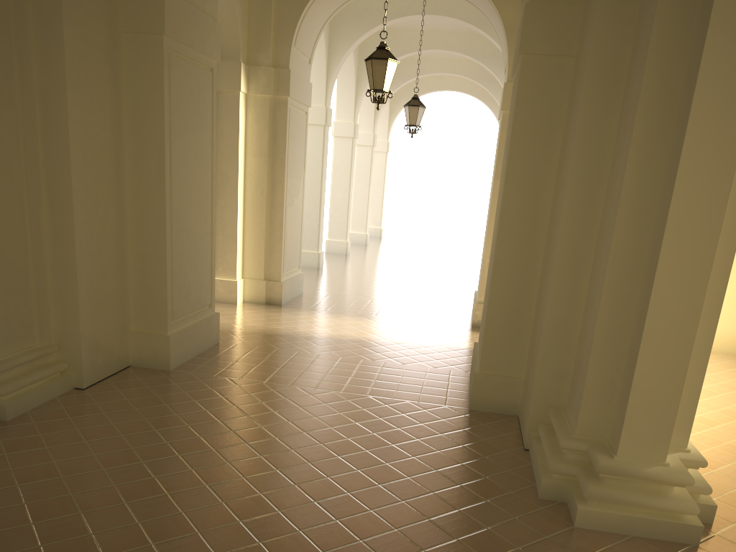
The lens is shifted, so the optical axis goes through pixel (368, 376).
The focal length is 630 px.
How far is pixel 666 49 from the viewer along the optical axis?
4.23m

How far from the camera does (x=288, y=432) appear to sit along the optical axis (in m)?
5.93

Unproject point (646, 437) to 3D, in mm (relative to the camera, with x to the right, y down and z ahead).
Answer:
(2052, 449, 4637)

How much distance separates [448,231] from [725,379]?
28.1 m

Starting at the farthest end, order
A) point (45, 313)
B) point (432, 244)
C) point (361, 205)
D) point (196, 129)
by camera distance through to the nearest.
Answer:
point (432, 244) → point (361, 205) → point (196, 129) → point (45, 313)

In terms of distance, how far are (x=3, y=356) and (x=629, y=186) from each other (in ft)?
18.2

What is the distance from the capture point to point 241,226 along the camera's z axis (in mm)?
11235

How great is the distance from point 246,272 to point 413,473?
7.31 metres

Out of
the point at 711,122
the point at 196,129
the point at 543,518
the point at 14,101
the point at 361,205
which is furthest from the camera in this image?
the point at 361,205

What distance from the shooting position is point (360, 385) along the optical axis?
24.5ft

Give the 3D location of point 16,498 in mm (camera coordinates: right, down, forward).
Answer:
(-2464, 854, 4407)

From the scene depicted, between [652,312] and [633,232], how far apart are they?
0.64 m

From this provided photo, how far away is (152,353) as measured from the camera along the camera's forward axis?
738 cm

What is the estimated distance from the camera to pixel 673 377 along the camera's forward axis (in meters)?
4.48

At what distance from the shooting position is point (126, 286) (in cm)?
717

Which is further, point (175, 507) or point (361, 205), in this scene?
point (361, 205)

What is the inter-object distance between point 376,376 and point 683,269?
13.7ft

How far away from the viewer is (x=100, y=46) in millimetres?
6153

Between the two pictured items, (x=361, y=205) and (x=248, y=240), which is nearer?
(x=248, y=240)

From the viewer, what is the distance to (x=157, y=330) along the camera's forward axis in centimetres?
735

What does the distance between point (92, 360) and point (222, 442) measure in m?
2.10

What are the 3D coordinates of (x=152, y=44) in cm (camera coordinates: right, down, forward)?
(-222, -340, 646)

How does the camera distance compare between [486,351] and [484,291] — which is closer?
[486,351]
